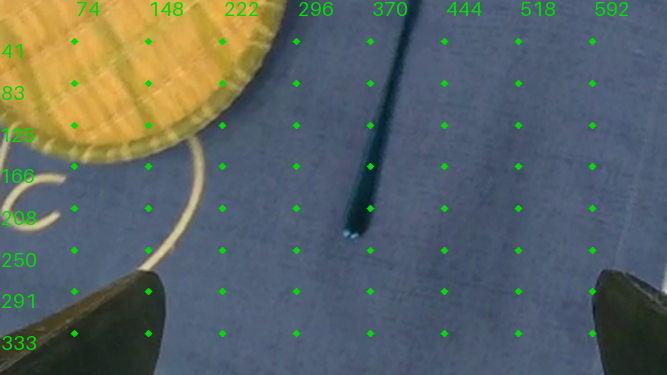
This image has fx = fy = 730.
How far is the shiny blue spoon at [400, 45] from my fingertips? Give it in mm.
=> 209mm
